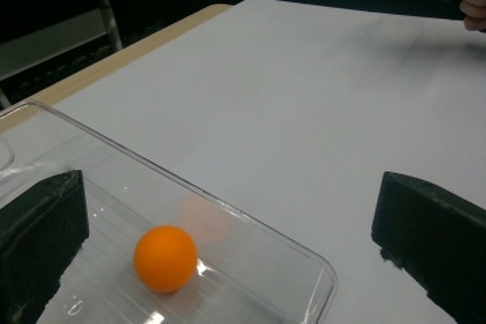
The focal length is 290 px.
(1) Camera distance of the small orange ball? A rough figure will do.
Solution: The small orange ball sits about 7 inches away.
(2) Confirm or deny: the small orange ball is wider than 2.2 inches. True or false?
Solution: false
